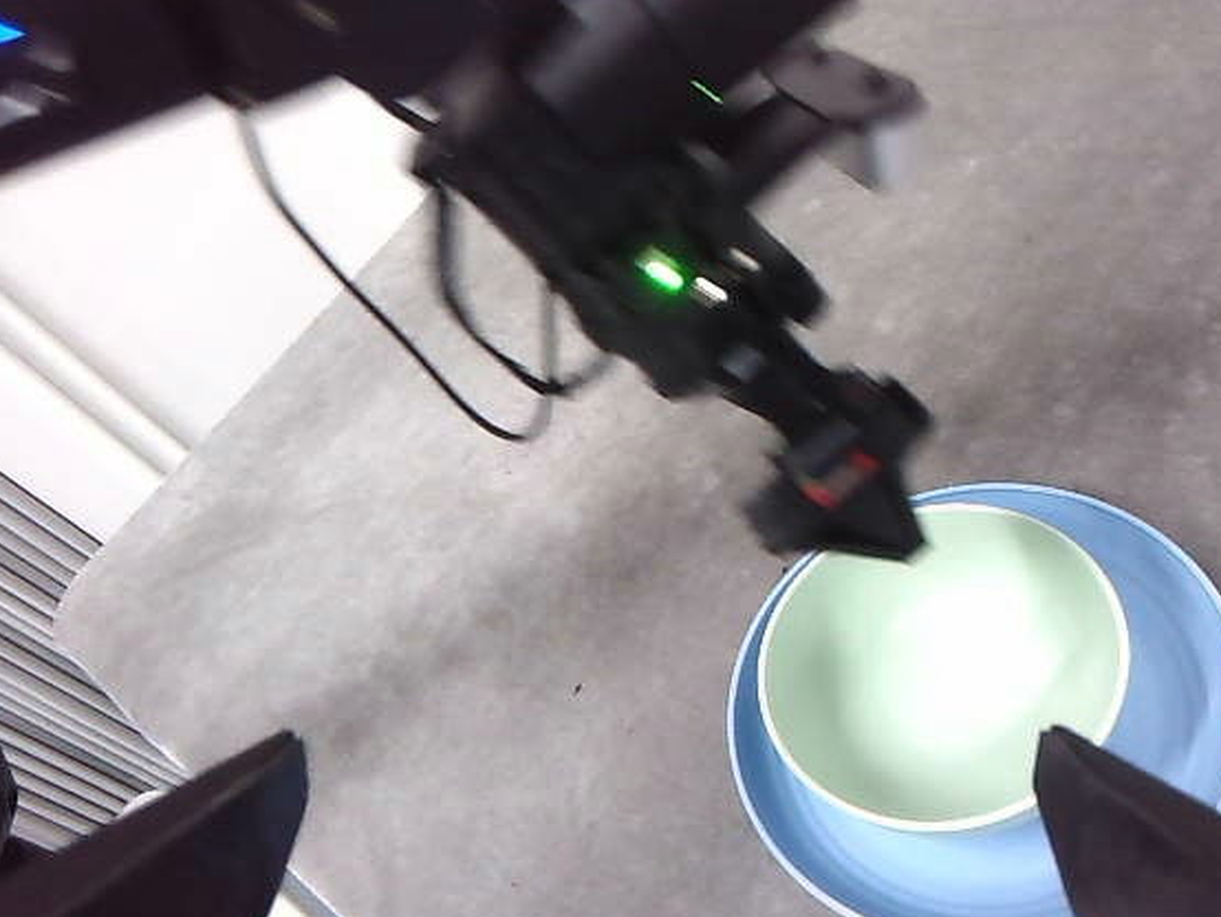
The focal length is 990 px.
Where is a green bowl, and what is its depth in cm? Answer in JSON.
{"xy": [913, 677], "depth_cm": 42.7}
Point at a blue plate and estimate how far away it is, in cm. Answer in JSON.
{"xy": [977, 889], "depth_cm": 36.7}
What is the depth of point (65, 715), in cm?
132.1
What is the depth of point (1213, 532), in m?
0.414
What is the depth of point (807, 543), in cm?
34.6
